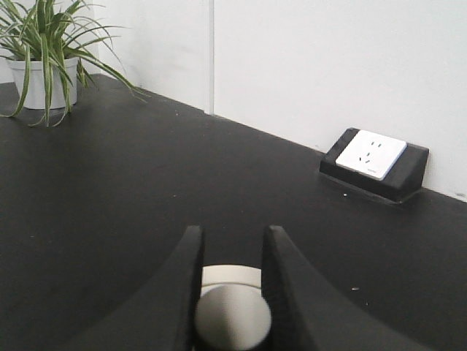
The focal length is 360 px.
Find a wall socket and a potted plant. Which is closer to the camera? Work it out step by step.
Wall socket: at (370, 153), depth ≈ 61.2 cm
Potted plant: at (47, 42), depth ≈ 93.0 cm
Depths: 61.2 < 93.0
Closer: wall socket
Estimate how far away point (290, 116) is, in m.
0.797
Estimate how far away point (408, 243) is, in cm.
46.4
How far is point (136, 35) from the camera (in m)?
1.211
